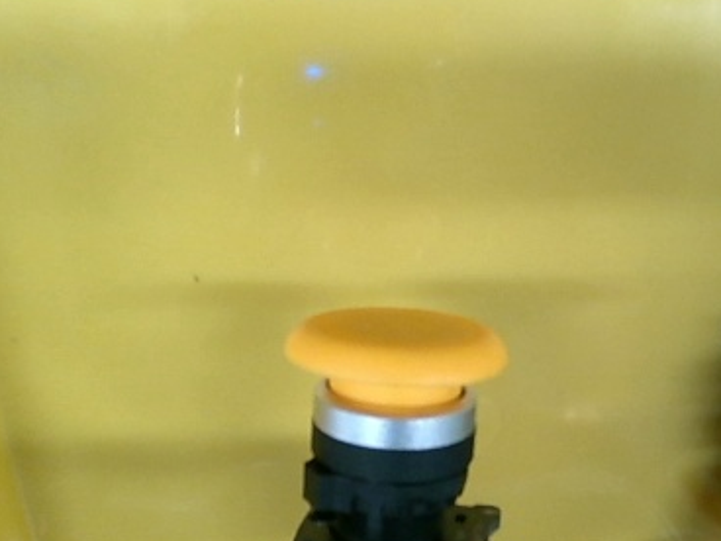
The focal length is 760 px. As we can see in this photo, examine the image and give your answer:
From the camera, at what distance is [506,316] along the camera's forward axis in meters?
0.185

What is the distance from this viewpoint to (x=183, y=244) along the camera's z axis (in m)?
0.177

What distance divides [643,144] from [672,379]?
0.064 metres

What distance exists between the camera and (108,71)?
0.166 meters

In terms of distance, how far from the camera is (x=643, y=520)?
0.206 m

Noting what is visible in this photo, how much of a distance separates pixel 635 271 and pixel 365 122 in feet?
0.247

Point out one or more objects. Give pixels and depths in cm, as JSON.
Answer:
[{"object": "yellow-capped button", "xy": [386, 492], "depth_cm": 13.3}]

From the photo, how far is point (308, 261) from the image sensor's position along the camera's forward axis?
180 millimetres

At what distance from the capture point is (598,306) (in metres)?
0.185

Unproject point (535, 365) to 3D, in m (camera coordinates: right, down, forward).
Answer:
(0.045, 0.024, 0.189)

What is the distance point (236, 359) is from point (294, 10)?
3.18 inches

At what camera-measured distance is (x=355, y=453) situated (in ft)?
0.439

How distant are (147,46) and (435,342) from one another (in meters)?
0.086

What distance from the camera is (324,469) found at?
0.455 ft

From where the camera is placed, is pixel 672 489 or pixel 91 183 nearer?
pixel 91 183

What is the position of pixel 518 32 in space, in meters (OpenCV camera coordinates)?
(0.034, -0.051, 0.165)

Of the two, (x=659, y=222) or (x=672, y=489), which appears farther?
(x=672, y=489)
